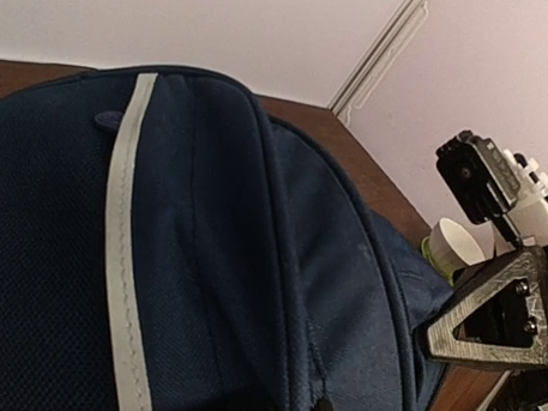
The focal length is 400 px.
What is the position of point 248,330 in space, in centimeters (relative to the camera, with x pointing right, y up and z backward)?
(-0.7, -3.3, -10.3)

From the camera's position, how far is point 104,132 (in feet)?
0.491

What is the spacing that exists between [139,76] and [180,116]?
1.38 inches

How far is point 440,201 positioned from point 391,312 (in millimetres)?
801

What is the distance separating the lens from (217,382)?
0.099 metres

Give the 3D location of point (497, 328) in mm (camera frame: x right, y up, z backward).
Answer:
(123, -69, -194)

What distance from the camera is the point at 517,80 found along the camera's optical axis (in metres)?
0.704

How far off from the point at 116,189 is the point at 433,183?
0.844m

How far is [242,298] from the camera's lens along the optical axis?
0.109 metres

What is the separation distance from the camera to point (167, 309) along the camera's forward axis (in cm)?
10.9

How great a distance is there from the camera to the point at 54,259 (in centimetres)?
11.6

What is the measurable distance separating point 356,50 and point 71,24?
0.643m

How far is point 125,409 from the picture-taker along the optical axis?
9.0 cm

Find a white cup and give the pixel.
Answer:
[455,246]

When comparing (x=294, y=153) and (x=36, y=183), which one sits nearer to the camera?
(x=36, y=183)

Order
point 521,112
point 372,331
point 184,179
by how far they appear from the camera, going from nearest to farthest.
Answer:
point 372,331 < point 184,179 < point 521,112

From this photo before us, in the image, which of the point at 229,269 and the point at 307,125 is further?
the point at 307,125

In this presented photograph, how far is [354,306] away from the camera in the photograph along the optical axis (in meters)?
0.120
